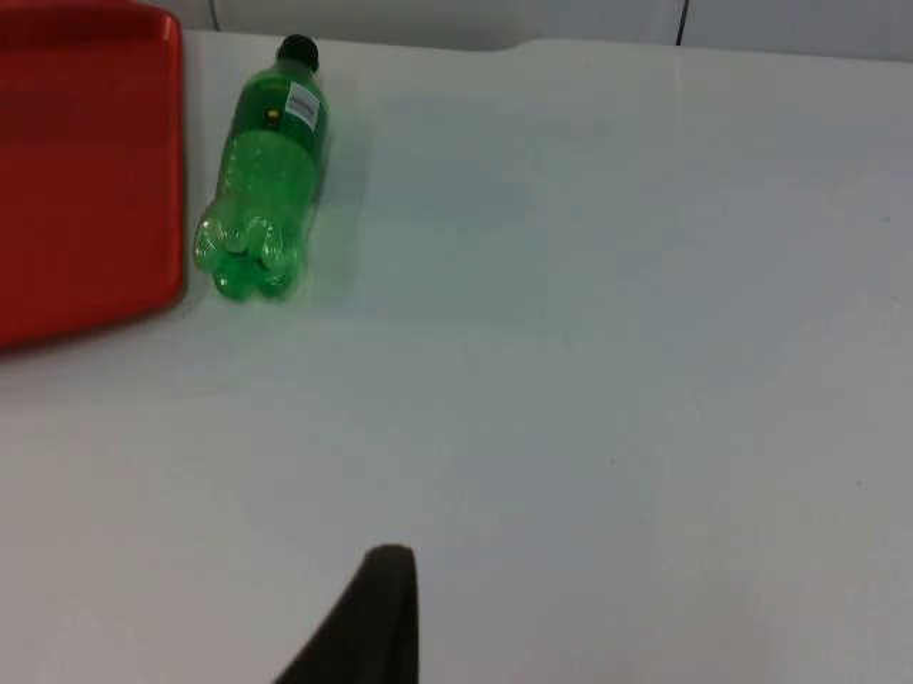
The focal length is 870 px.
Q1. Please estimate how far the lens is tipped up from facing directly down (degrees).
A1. 41

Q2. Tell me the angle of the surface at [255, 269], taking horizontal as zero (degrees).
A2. 83

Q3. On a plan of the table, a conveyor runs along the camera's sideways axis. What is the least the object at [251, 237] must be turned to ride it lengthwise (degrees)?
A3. 85

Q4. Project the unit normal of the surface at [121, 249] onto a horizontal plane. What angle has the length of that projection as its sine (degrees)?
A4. 1

